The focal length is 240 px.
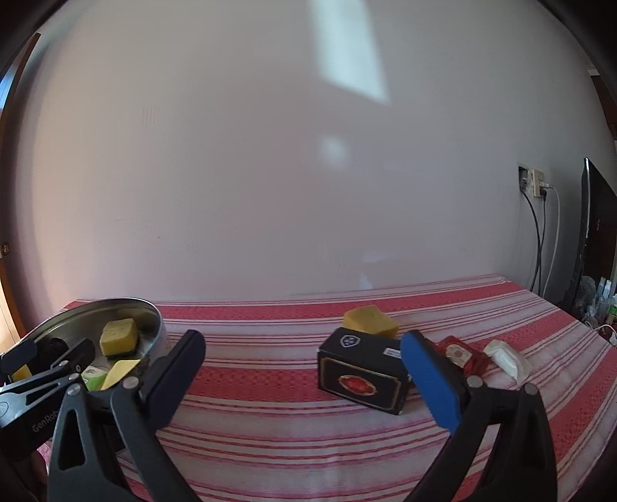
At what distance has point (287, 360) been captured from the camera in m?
0.266

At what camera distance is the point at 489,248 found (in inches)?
17.41

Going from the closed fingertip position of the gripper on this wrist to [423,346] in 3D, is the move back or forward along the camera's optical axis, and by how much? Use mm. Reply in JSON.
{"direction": "back", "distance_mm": 44}

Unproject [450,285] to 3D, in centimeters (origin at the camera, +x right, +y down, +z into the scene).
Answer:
(31.4, 4.5, 42.7)

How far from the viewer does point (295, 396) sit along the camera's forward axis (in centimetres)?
20.7

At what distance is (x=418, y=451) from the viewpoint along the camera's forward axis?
12.4cm

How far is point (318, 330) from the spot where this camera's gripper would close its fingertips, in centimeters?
20.8

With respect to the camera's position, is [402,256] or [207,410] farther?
[402,256]

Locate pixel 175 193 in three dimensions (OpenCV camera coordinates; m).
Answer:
(-0.238, -0.135, 0.394)

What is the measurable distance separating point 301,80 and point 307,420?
1.638 ft

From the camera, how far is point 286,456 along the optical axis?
14.0 centimetres

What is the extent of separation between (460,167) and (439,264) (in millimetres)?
218

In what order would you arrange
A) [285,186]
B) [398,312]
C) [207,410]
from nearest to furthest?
[207,410] < [398,312] < [285,186]

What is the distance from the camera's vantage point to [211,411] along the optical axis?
0.186m

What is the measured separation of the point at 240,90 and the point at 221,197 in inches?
8.25

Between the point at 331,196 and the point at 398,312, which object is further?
the point at 331,196

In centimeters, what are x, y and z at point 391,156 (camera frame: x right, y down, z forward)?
(16.9, -20.0, 38.6)

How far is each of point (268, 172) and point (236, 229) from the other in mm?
117

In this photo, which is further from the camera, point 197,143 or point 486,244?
point 486,244

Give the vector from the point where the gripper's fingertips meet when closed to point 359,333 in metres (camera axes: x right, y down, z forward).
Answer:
(0.054, 0.029, 0.084)

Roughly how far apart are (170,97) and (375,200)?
457 millimetres

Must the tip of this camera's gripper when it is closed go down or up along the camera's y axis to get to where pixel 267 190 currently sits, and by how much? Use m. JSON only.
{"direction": "up", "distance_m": 0.165}

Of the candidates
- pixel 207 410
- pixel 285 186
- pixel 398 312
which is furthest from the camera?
pixel 285 186

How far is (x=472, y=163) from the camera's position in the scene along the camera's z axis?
1.273ft

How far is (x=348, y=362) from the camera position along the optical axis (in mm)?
181

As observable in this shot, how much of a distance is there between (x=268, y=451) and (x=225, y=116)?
1.575 feet

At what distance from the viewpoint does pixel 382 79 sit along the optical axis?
0.339m
